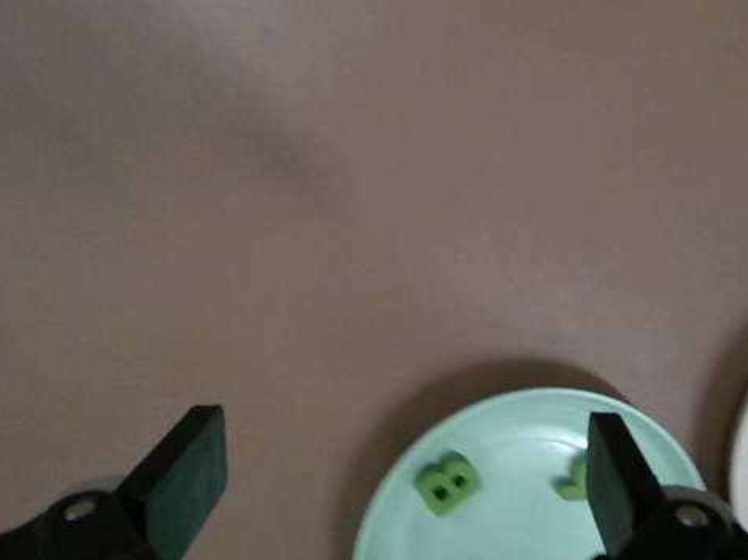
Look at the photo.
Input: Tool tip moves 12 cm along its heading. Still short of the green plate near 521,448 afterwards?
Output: Yep
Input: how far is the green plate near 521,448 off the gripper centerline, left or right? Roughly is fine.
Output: 5 cm right
